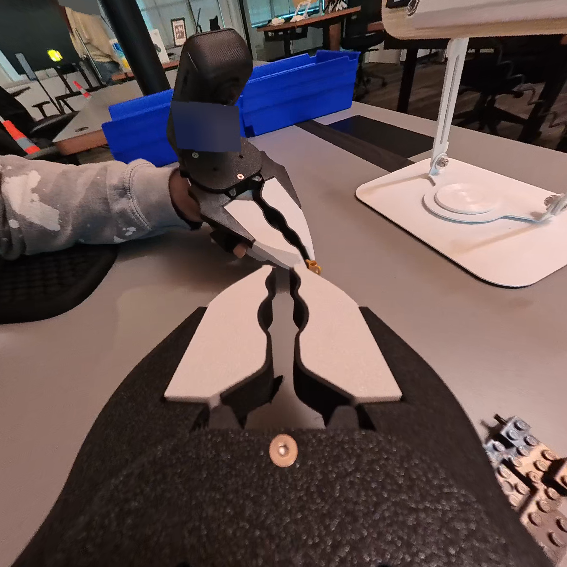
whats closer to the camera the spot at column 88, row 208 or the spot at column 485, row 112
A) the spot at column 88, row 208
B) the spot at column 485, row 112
A)

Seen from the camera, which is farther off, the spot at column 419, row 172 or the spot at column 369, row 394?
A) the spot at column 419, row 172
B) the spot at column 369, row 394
A)

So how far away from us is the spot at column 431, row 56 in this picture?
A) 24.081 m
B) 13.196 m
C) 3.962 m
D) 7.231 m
C)

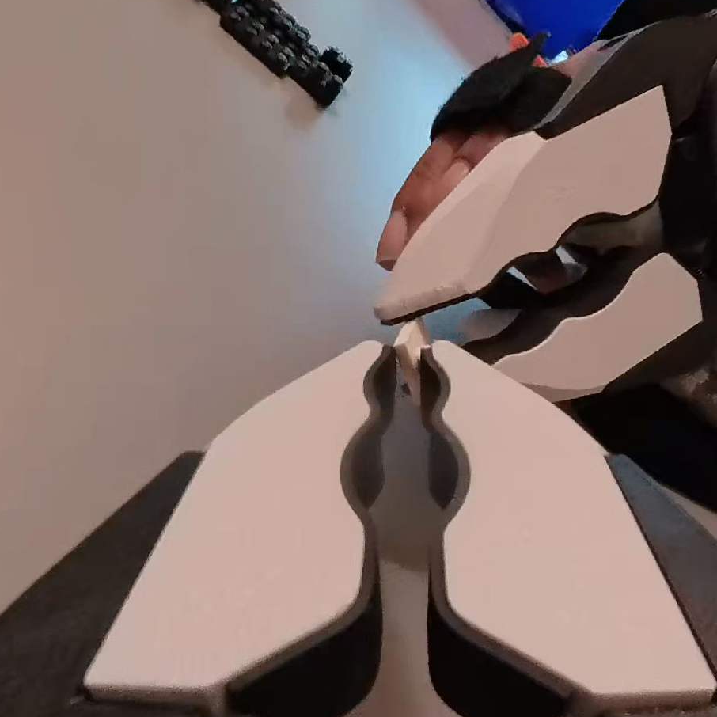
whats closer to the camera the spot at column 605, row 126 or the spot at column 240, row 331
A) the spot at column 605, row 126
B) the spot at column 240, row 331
A)

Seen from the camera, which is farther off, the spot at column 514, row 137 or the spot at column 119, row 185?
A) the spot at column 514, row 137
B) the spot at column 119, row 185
B)

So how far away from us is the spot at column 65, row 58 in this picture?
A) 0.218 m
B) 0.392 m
A)

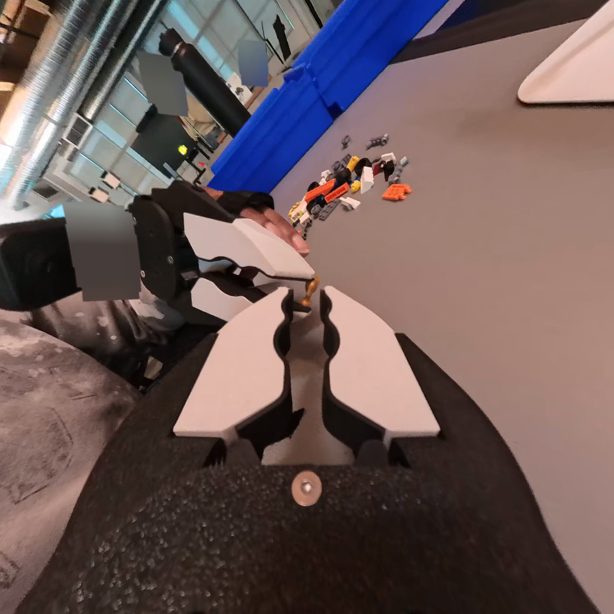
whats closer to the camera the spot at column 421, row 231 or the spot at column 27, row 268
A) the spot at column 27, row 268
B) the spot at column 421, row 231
A)

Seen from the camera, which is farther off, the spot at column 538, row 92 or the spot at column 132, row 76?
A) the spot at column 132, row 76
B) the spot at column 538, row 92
A)

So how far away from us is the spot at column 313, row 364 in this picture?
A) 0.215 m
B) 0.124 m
A)

